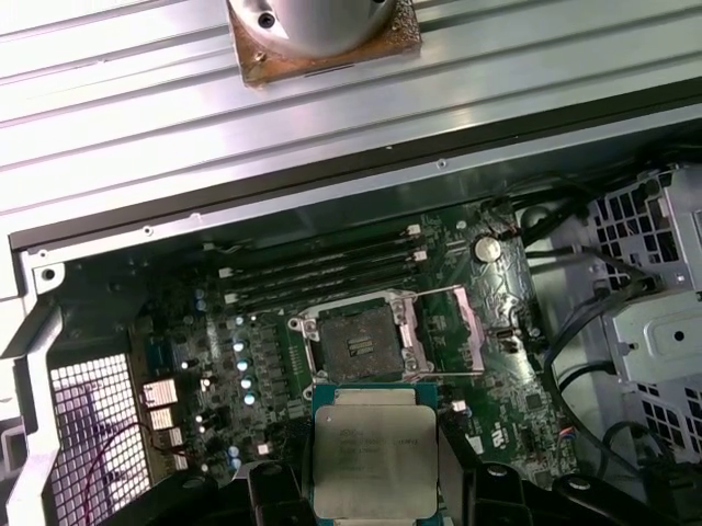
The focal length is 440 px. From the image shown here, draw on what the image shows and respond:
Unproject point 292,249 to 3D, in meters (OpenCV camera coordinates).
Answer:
(-0.044, -0.014, 0.345)

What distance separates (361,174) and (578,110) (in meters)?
0.104

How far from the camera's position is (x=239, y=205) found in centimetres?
19.8

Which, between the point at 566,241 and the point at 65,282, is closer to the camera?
the point at 65,282

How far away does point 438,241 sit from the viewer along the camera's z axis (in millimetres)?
344

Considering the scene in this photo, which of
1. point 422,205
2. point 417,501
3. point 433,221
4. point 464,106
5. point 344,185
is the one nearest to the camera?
point 417,501

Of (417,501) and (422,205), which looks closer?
(417,501)

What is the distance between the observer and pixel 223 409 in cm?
33.7

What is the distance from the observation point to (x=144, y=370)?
0.320m

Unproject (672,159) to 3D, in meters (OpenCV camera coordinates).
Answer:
(0.204, -0.068, 0.271)

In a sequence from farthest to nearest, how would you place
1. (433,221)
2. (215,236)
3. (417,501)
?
(433,221)
(215,236)
(417,501)

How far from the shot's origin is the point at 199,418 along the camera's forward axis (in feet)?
1.069

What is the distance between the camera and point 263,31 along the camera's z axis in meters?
0.349

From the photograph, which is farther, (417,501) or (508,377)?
(508,377)

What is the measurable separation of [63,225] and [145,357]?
156 mm

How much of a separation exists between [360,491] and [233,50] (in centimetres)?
37.1

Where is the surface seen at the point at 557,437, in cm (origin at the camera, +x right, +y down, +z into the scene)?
(16.0, 13.1, 33.1)

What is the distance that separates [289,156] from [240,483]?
0.308 meters

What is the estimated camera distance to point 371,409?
6.07 inches

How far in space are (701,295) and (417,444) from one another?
0.220 metres

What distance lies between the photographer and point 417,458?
0.498ft

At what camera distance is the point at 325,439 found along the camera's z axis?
15.3 cm

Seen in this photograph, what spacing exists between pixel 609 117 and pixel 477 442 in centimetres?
24.6
